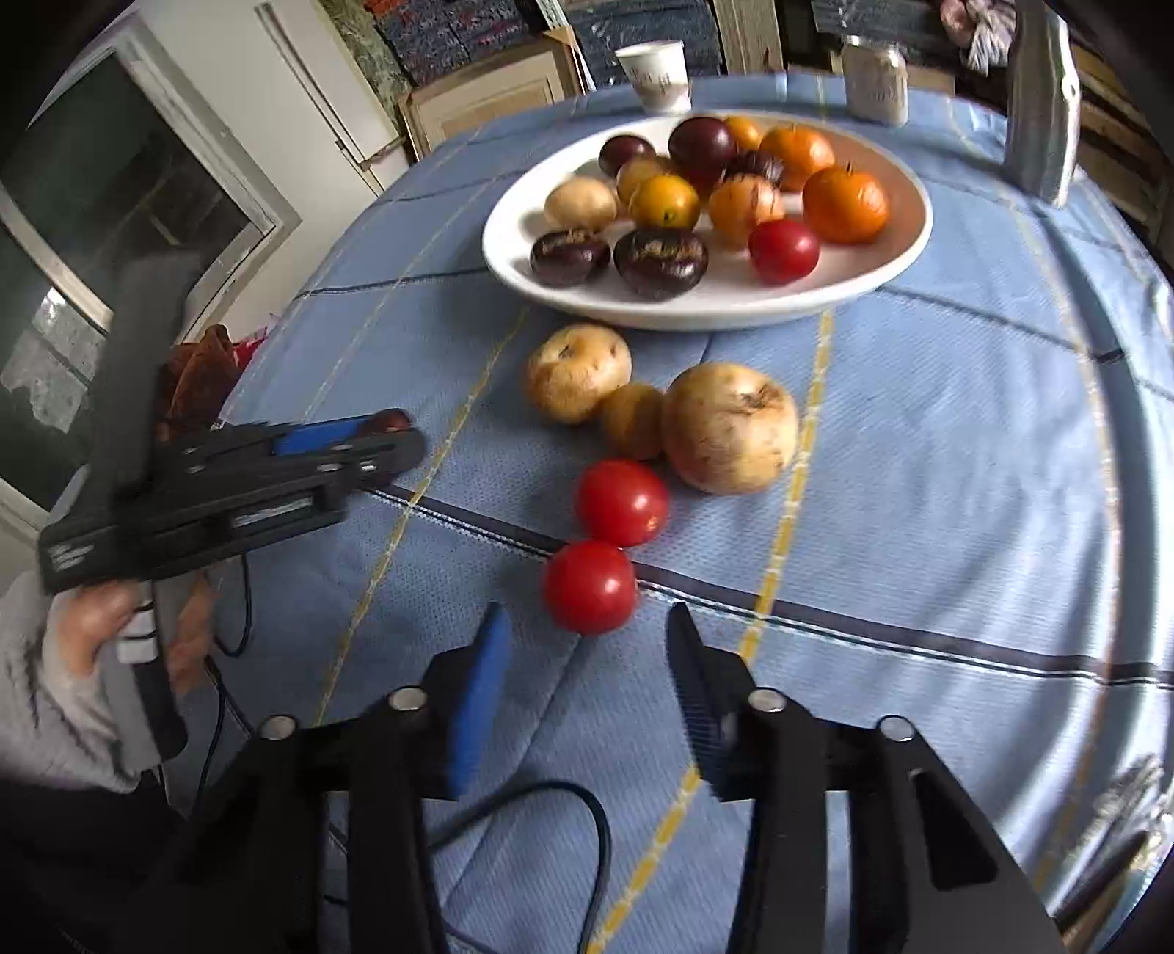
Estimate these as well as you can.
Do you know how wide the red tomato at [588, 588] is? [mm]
~28 millimetres
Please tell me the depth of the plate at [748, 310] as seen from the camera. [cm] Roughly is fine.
~14 centimetres
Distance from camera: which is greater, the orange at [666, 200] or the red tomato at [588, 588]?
the orange
